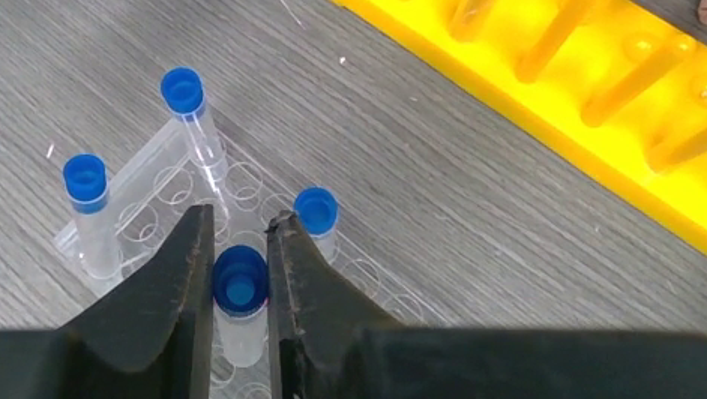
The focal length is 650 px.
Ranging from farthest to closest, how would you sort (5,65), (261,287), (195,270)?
(5,65) > (261,287) > (195,270)

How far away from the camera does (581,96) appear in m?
0.286

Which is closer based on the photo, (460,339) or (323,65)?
(460,339)

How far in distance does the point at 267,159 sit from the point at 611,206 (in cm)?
14.5

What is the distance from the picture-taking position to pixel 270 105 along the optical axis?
11.32 inches

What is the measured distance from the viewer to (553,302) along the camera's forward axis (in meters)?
0.278

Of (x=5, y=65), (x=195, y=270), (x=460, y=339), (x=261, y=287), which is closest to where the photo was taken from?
(x=460, y=339)

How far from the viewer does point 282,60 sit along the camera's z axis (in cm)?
29.3

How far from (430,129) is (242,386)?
0.438 feet

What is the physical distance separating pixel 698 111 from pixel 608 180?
0.046 metres

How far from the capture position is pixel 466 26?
0.275 metres

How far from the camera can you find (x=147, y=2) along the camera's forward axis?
0.968 feet

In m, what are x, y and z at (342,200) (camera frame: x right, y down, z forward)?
(-0.005, 0.000, 0.280)

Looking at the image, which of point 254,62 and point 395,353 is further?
point 254,62

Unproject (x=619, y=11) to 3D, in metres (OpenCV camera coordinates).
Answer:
(0.115, -0.083, 0.298)

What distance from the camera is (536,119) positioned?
284 millimetres

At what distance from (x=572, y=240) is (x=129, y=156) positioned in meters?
0.190

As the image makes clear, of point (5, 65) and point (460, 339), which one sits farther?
point (5, 65)

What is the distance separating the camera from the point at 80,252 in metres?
0.259

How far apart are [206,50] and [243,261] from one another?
187mm

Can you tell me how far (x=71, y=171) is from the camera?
0.186m

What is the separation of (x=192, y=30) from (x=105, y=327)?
240mm

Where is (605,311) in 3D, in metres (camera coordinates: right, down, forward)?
(0.098, 0.043, 0.279)
